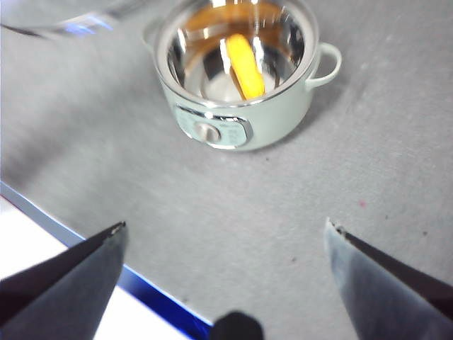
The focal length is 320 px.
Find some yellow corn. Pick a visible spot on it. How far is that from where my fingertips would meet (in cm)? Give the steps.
Where the fingertips would meet: pixel (231, 230), depth ≈ 13.4 cm
Yellow corn: pixel (239, 51), depth ≈ 50.3 cm
Ahead = object depth − fingertip depth = 50.3 − 13.4 = 36.9 cm
Right of the fingertips ≈ 1.2 cm
Down from the fingertips ≈ -21.1 cm
Total distance = √(ahead² + right² + down²) = √(36.9² + 1.2² + (-21.1)²) = 42.5 cm
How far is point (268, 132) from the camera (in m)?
0.467
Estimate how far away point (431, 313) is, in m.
0.076
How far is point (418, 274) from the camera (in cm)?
9.3
